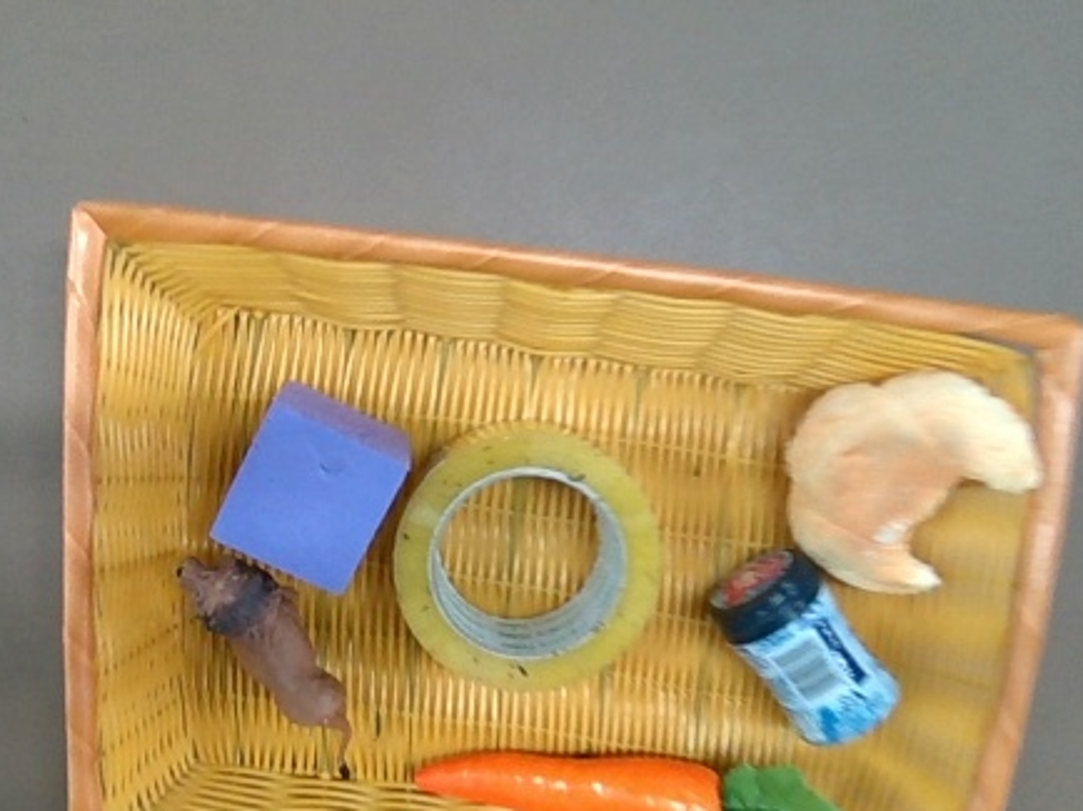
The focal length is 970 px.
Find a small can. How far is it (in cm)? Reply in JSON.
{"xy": [804, 647], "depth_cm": 41.0}
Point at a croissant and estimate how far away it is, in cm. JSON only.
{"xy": [902, 472], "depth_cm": 38.5}
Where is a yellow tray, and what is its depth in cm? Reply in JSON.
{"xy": [143, 767], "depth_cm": 43.4}
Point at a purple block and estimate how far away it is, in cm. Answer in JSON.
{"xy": [315, 487], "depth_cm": 38.0}
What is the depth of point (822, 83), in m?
0.41
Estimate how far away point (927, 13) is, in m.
0.40
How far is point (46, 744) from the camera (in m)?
0.47
